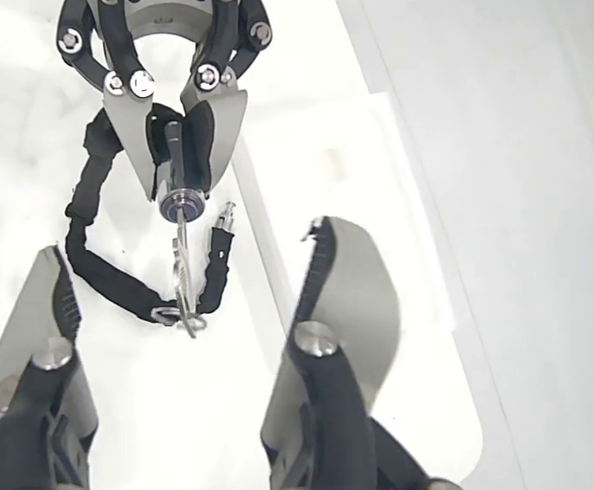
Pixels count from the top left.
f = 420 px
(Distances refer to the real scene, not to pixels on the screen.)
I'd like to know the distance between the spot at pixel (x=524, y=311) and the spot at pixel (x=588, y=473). 71.8 cm.
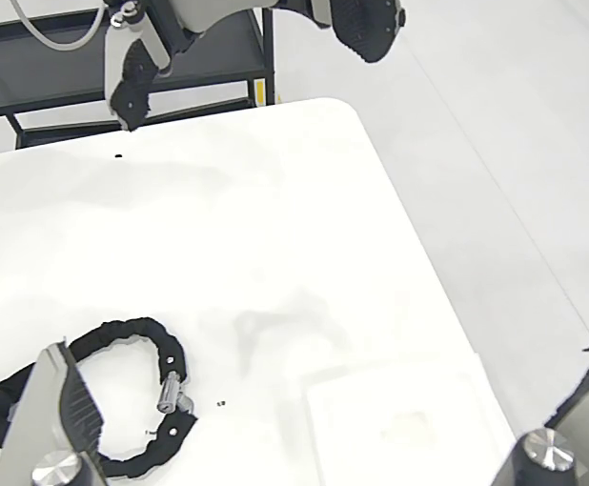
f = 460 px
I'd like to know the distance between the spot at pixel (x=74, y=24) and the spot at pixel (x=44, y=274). 91.1 cm.
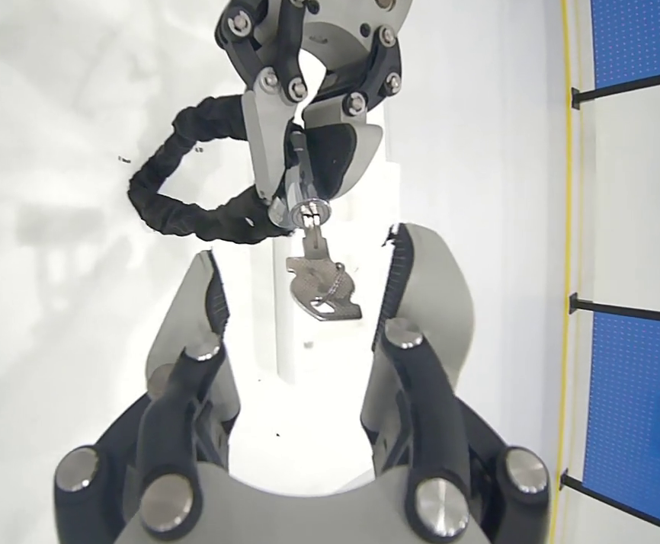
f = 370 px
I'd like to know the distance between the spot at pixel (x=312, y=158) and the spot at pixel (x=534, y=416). 289.2 cm.
